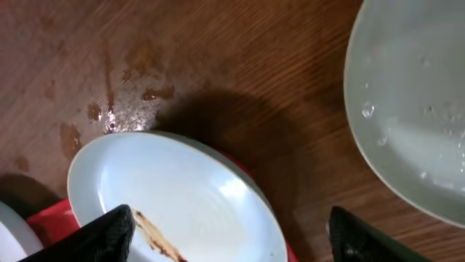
Q1. In the wrist cam view, is the side plate at pixel x=414, y=109 up or down from where the gripper points, and by how much? (in centimetres) Round it.
A1. Up 2 cm

Q2. Looking at the image, is the side plate at pixel x=414, y=109 situated on the gripper's left or right?
A2. Right

Q3. How far forward until the jaws are level with the side plate at pixel x=414, y=109? (in centimetres) Round it.
A3. 6 cm

